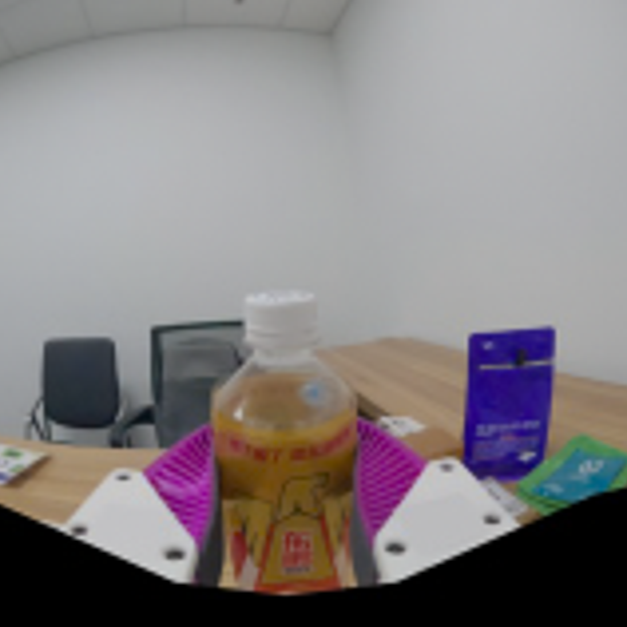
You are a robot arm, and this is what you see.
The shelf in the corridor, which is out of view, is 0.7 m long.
**What's the camera's distance to pixel (454, 13)? Roughly is fine.**
~74cm

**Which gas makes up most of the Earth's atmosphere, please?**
Nitrogen

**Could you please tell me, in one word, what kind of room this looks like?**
Office

**Of pixel (121, 200) and the tabletop at (438, 386), which one is farther from the camera?**
pixel (121, 200)

**Depth to the spot at (509, 398), please. Roughly is fine.**
~37cm

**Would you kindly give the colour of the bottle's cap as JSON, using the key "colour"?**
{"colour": "white"}

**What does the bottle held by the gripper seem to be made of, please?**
Clear plastic

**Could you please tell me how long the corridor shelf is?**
0.7 m

